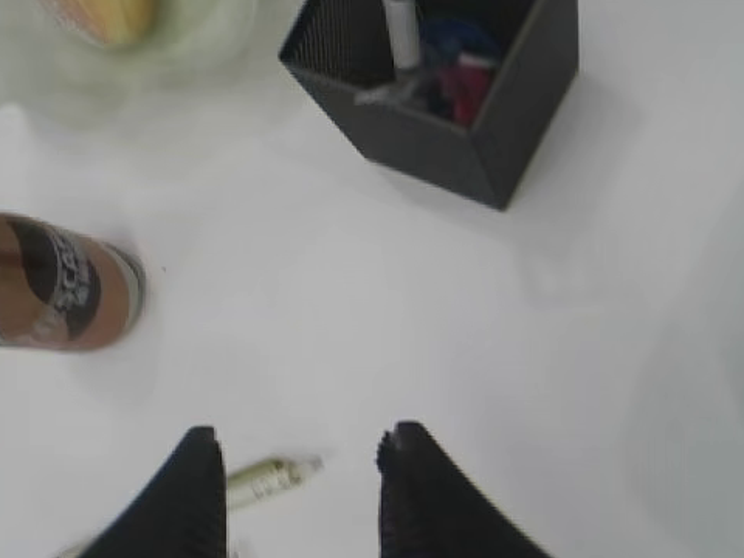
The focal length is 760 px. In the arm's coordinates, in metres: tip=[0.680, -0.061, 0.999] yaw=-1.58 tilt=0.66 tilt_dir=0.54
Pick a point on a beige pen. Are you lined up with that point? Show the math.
Beige pen: pixel (268, 478)
Going straight down, the gripper lands at: (477, 402)
Gap right in the picture ~ -0.090 m
Gap up in the picture ~ -0.033 m
Picture right, in the arm's axes = (cos(yaw), sin(yaw)) = (cos(-1.58), sin(-1.58)) = (-0.009, -1.000)
Picture up, in the arm's axes = (-sin(yaw), cos(yaw)) = (1.000, -0.009)
Move = gap right * picture right + gap up * picture up = -0.090 * (-0.009, -1.000) + (-0.033) * (1.000, -0.009) = (-0.032, 0.090) m
Target = tip + move = (0.680, -0.061) + (-0.032, 0.090) = (0.648, 0.029) m
Distance to move = sqrt((-0.032)**2 + 0.090**2) = 0.096 m
Lined up (within 0.02 m)? 0.096 >= 0.02, so no
